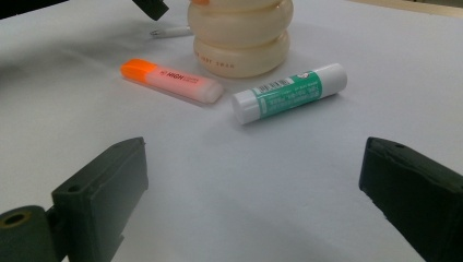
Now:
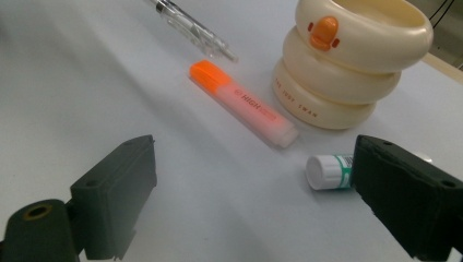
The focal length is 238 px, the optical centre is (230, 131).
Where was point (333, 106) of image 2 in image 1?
[244, 52]
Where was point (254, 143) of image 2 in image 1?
[187, 108]
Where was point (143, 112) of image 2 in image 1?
[84, 116]
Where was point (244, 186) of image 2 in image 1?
[179, 143]
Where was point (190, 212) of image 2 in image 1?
hidden
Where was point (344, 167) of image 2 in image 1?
[258, 94]
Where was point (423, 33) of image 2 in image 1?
out of view
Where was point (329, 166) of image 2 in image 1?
[244, 99]
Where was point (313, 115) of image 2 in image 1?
[231, 66]
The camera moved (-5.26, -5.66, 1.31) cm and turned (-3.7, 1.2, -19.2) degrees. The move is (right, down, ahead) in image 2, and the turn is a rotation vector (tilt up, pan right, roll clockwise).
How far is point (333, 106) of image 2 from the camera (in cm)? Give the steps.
Match in image 1: (244, 52)
Lens distortion: small
Corrected for the turn = (244, 52) rotated by (3.7, -1.2, 19.2) degrees = (268, 43)
Disparity in x = 268 − 333 = -65 px
Pixels from centre = 268 − 230 = 38 px
Depth = (focal length × move right − pixels from centre × move ahead) / disparity = (238 × (-5.26) − 38 × 1.31) / (-65) = (-1251.88 − 49.78) / (-65) = -1301.66 / (-65) = 20.0 cm
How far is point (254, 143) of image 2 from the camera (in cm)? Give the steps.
Match in image 1: (187, 108)
Lens distortion: small
Corrected for the turn = (187, 108) rotated by (3.7, -1.2, 19.2) degrees = (194, 79)
Disparity in y = 79 − 143 = -64 px
Pixels from centre = 79 − 131 = -52 px
Depth = (focal length × move down − pixels from centre × move ahead) / disparity = (238 × (-5.66) − (-52) × 1.31) / (-64) = (-1347.08 − (-68.12)) / (-64) = -1278.96 / (-64) = 20.0 cm
